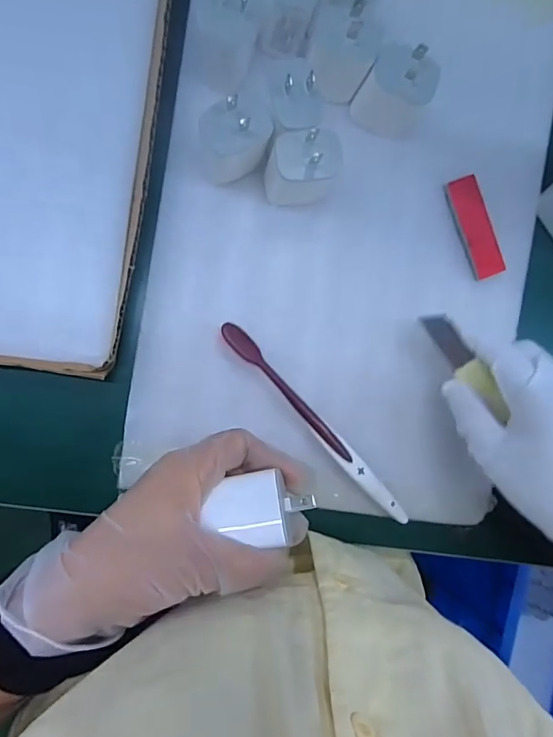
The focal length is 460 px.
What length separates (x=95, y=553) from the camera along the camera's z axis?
0.217 metres

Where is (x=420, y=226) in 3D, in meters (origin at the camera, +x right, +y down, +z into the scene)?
(0.105, -0.103, 0.336)

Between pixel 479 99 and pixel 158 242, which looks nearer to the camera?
pixel 158 242

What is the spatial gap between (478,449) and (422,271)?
0.429ft

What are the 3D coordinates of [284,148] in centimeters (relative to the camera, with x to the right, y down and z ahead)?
(0.4, -12.9, 27.0)

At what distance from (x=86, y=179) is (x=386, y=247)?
8.24 inches

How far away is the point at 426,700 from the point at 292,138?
0.298 meters

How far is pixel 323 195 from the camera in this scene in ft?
1.054

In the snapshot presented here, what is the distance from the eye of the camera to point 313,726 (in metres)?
0.187

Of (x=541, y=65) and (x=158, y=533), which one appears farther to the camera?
(x=541, y=65)

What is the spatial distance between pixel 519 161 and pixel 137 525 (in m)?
0.364

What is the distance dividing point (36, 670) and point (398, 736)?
0.178 metres

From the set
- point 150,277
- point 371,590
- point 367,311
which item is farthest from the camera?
point 367,311

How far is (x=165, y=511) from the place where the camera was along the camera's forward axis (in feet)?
0.753

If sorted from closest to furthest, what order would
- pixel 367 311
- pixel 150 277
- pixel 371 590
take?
pixel 371 590
pixel 150 277
pixel 367 311

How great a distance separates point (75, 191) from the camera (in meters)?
0.298

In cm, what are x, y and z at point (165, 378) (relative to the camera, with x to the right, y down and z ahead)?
(-7.4, 0.7, 30.5)

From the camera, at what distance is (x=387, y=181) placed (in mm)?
331

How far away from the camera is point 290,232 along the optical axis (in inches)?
12.51

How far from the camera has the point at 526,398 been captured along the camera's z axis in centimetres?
27.3

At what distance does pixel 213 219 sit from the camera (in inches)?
12.09

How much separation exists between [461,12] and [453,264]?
0.184 metres
